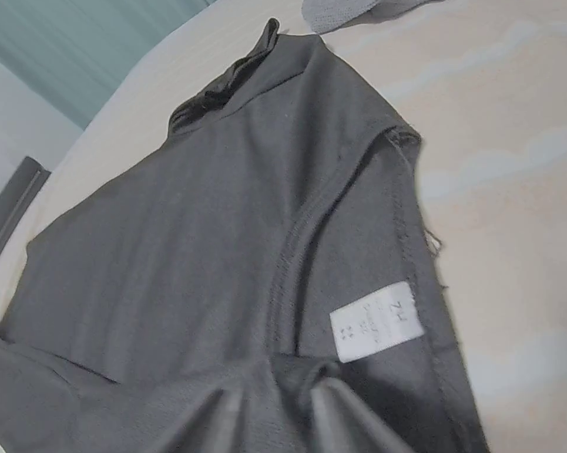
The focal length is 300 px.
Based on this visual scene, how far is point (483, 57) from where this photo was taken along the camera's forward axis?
0.463 feet

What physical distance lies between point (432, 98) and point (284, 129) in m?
0.09

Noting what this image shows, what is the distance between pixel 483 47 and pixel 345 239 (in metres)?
0.14

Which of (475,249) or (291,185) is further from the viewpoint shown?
(291,185)

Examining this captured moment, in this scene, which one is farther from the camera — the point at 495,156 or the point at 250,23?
the point at 250,23

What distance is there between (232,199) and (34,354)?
237 mm

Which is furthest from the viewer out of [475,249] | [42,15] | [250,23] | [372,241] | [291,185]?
[42,15]

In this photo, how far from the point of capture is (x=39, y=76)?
5.759 feet

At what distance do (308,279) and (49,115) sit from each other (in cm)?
278.1

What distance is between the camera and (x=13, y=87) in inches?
66.71

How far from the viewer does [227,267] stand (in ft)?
0.51

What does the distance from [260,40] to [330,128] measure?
0.688 ft

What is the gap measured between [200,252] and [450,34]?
0.21 metres

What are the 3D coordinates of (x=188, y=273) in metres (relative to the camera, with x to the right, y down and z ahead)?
(-0.055, 0.028, 0.170)

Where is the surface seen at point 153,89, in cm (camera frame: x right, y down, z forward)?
(-25.5, -27.2, 53.9)

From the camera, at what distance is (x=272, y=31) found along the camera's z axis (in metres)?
0.30

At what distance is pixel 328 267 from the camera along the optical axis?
0.12 metres

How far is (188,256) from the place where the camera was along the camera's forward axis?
0.18 meters

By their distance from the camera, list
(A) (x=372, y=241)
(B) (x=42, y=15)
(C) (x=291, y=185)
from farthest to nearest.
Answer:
(B) (x=42, y=15) > (C) (x=291, y=185) > (A) (x=372, y=241)

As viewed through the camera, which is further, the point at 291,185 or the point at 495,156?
the point at 291,185

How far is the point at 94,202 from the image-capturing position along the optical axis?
0.35 metres

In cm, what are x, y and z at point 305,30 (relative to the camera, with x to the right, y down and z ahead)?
(2.5, -20.7, 28.7)

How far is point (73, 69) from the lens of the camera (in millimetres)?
1705
